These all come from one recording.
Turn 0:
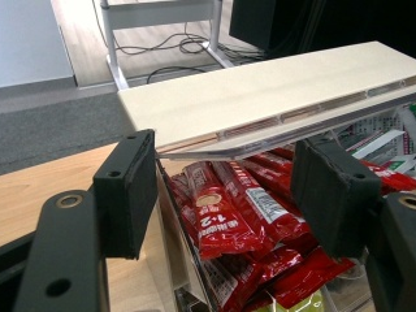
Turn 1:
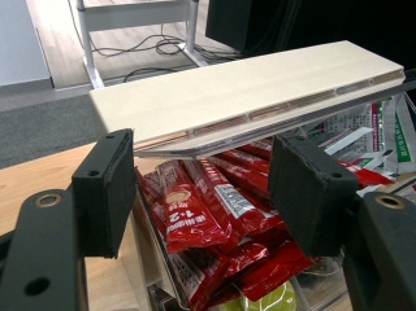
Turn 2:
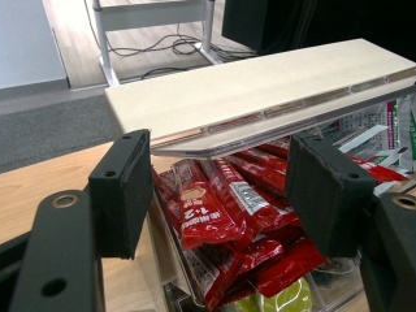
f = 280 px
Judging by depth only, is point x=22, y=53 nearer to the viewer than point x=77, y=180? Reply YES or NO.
NO
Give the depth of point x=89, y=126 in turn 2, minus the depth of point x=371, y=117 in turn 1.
1191 millimeters
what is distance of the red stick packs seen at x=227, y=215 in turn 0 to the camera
144 millimeters
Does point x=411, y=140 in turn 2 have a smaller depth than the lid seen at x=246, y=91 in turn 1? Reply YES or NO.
NO
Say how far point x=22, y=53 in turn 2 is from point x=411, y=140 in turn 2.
1792 millimeters
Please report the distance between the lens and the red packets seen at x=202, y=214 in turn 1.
143 millimeters
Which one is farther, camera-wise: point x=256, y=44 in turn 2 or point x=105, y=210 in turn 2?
Point x=256, y=44 in turn 2
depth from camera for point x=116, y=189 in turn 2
75 millimeters
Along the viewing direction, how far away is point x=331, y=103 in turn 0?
205 millimeters
